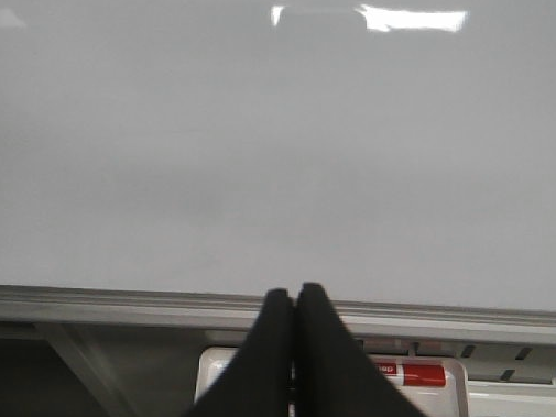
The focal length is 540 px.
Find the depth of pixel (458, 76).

24.2 centimeters.

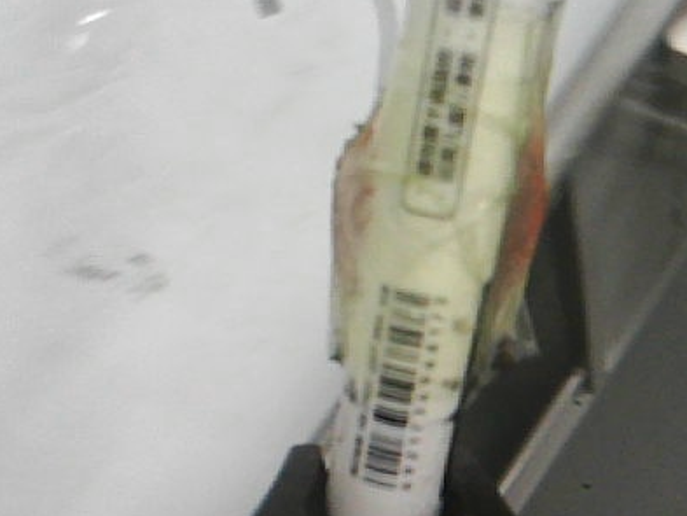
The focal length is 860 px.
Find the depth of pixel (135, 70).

22.7 centimeters.

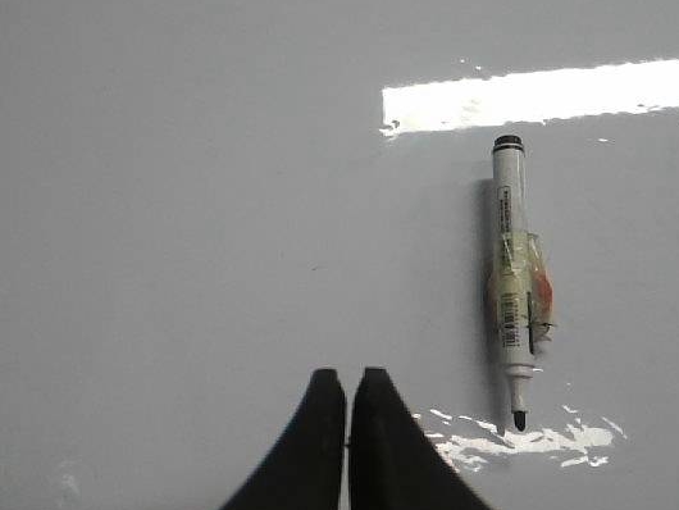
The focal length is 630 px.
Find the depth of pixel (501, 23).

35.3 centimeters.

